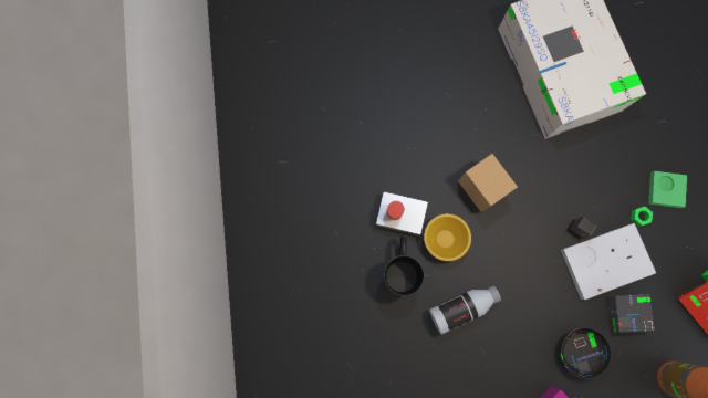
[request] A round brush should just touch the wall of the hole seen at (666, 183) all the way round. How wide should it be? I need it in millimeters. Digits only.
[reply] 31
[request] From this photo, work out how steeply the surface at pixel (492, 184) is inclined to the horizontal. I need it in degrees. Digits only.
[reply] 0
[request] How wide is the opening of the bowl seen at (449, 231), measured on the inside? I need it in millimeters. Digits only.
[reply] 78
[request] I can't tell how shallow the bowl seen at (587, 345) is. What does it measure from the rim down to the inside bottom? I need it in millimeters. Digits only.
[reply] 24
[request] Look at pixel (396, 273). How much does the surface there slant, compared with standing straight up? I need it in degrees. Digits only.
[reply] 90
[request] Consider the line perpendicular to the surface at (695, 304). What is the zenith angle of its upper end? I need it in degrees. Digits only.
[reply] 31
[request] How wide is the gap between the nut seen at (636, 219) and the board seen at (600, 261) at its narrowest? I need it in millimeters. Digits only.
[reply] 8
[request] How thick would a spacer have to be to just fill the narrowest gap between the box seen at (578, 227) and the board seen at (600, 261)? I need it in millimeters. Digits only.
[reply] 7
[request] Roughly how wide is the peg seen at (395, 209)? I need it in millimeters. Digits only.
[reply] 31
